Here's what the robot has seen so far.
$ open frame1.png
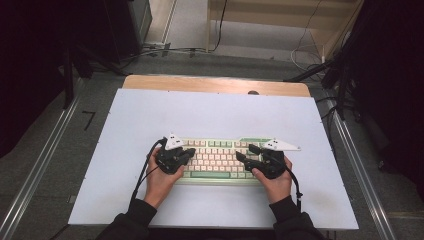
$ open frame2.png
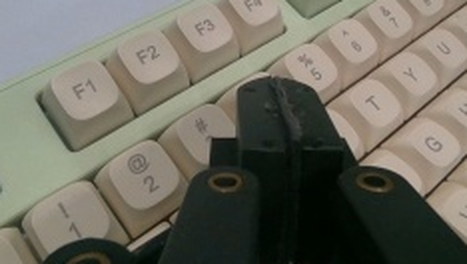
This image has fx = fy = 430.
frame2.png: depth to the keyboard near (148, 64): 11 centimeters
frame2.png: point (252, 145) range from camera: 8 centimeters
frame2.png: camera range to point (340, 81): 13 centimeters
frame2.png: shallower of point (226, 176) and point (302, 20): Point (226, 176)
